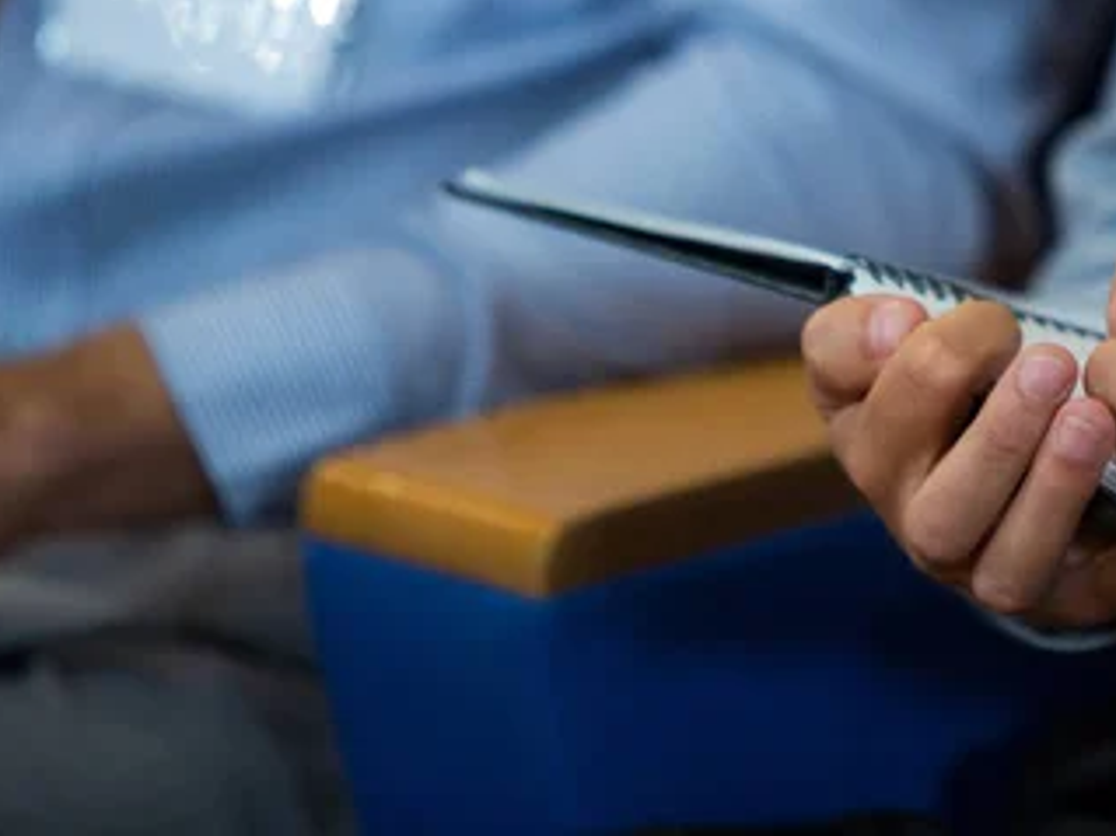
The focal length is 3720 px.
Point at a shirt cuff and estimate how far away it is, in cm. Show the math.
Location: (309, 369)
Edge pixels: (183, 421), (460, 299)
Apparent size = sqrt((460 - 183)^2 + (421 - 299)^2) = 303 px
Actual size: about 9.6 cm
Depth = focal length * actual size / apparent size = 3720 * 9.6 / 303 = 117.9 cm
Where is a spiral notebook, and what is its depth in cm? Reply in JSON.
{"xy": [830, 285], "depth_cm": 95.2}
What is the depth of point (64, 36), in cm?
135.7
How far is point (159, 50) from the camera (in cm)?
133.6
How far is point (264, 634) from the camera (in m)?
1.227
